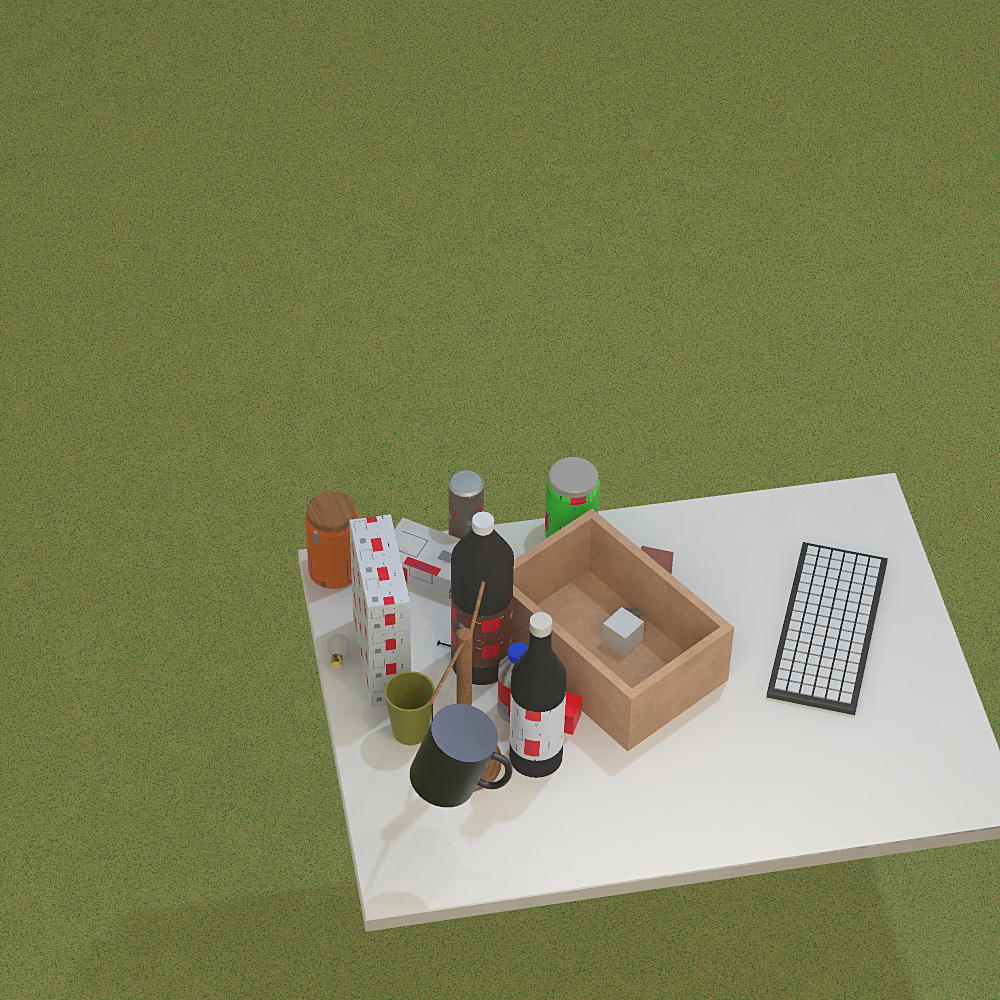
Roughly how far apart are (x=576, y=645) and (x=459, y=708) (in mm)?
358

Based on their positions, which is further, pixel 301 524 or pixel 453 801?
pixel 301 524

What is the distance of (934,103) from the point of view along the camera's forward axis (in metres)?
6.233

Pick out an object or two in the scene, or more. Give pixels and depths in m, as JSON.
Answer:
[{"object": "jar", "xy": [330, 539], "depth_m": 4.150}, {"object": "can", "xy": [464, 501], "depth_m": 4.200}]

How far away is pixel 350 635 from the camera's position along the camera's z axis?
4.180 metres

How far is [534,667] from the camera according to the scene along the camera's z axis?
12.648ft

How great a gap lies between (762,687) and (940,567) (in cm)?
129.1

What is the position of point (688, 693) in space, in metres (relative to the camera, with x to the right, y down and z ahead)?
(0.270, 0.277, 4.068)

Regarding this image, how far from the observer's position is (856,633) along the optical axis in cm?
417.3

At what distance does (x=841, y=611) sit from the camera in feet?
13.784

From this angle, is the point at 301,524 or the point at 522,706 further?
the point at 301,524

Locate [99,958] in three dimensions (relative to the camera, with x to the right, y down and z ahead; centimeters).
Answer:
(-66.6, 76.3, 472.4)

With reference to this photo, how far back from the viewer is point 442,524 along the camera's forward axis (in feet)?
17.662

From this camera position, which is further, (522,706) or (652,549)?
(652,549)

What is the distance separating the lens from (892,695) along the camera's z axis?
4.118 metres

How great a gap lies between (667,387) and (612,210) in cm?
53.0

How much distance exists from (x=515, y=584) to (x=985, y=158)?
2.380m

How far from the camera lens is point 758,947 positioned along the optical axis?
15.603 ft
